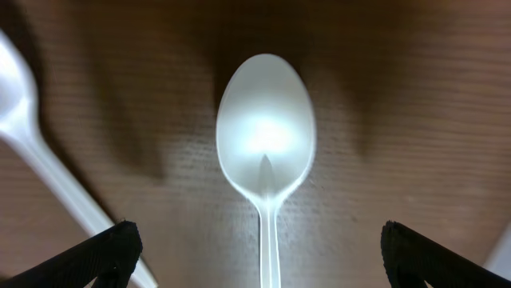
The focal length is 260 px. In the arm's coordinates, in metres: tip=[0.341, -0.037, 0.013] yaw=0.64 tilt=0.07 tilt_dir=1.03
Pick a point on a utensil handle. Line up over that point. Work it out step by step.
Utensil handle: at (270, 266)
Where the gripper would land: (252, 206)
Offset right in the picture ~ 0.010 m
Offset up in the picture ~ -0.050 m
Picture right, in the arm's axes = (cos(yaw), sin(yaw)) = (cos(0.64), sin(0.64)) = (0.802, 0.597)
Picture up, in the arm's axes = (-sin(yaw), cos(yaw)) = (-0.597, 0.802)
Move = offset right * picture right + offset up * picture up = 0.010 * (0.802, 0.597) + (-0.050) * (-0.597, 0.802) = (0.038, -0.034) m
Target = tip + move = (0.341, -0.037) + (0.038, -0.034) = (0.379, -0.071) m
Length of the move = sqrt(0.038**2 + (-0.034)**2) = 0.051 m
Already lined up (within 0.02 m)? 0.051 >= 0.02, so no
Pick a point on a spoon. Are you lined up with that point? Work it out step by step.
Spoon: at (265, 120)
Where the gripper would land: (252, 206)
Offset right in the picture ~ 0.005 m
Offset up in the picture ~ 0.040 m
Picture right, in the arm's axes = (cos(yaw), sin(yaw)) = (cos(0.64), sin(0.64)) = (0.802, 0.597)
Picture up, in the arm's axes = (-sin(yaw), cos(yaw)) = (-0.597, 0.802)
Move = offset right * picture right + offset up * picture up = 0.005 * (0.802, 0.597) + 0.040 * (-0.597, 0.802) = (-0.020, 0.035) m
Target = tip + move = (0.341, -0.037) + (-0.020, 0.035) = (0.321, -0.002) m
Length of the move = sqrt((-0.020)**2 + 0.035**2) = 0.040 m
Lined up (within 0.02 m)? 0.040 >= 0.02, so no
